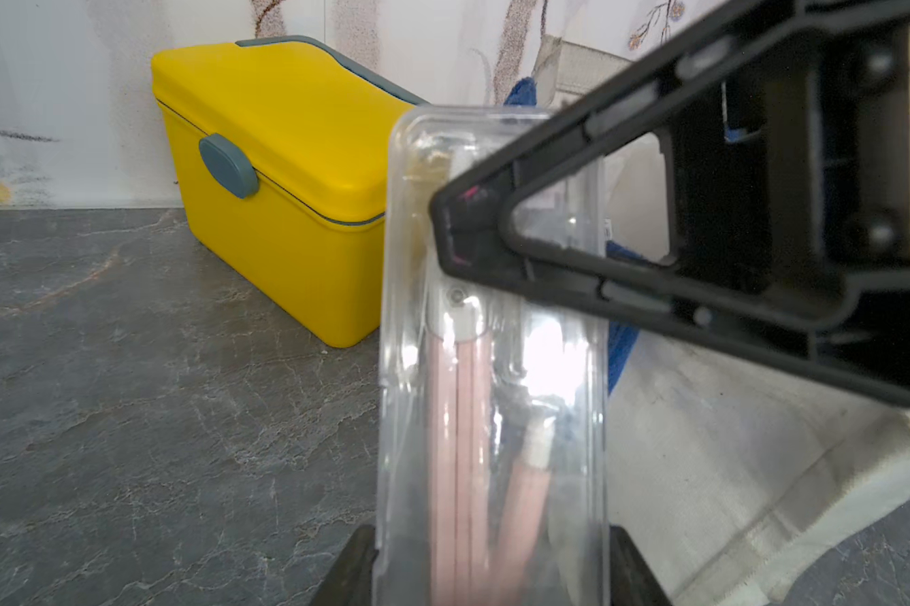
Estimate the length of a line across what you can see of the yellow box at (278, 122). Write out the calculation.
Physical size ≈ 19.7 cm
Edges: (248, 279), (295, 37)
Size in the image = √((295 - 248)² + (279 - 37)²) = 247 px
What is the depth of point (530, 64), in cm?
54.8
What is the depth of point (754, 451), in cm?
17.3
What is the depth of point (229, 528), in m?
0.269
